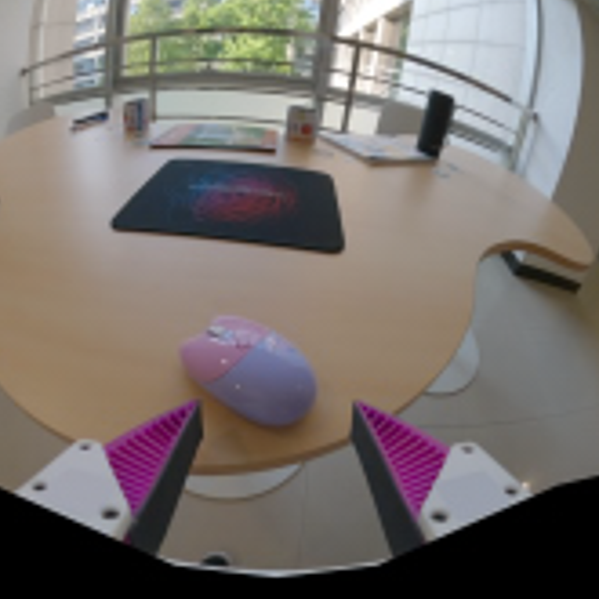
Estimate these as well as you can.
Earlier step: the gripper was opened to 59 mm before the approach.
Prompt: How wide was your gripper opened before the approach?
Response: It was opened to 59 mm.

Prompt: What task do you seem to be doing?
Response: Probably moving the mouse onto the mouse pad.

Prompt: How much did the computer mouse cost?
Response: Can't tell from the photo.

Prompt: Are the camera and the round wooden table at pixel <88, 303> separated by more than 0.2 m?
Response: yes

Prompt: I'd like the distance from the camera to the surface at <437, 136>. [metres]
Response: 0.775 m

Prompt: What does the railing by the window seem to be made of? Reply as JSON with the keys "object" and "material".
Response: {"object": "railing", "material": "metal"}

